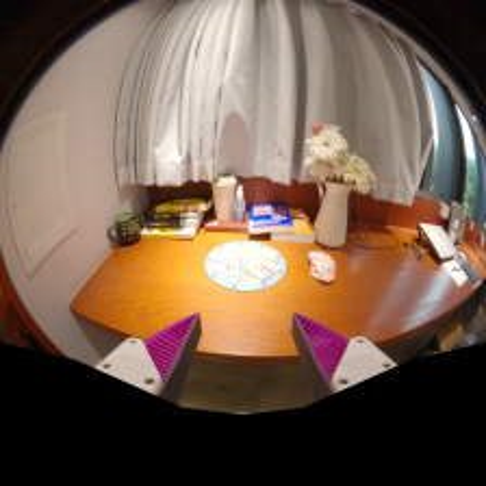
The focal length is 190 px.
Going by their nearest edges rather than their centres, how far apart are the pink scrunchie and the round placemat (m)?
0.065 metres
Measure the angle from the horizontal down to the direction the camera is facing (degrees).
32°
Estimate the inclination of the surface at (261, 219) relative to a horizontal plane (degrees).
7°
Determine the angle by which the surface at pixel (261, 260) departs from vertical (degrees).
89°
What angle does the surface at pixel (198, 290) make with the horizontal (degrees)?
0°
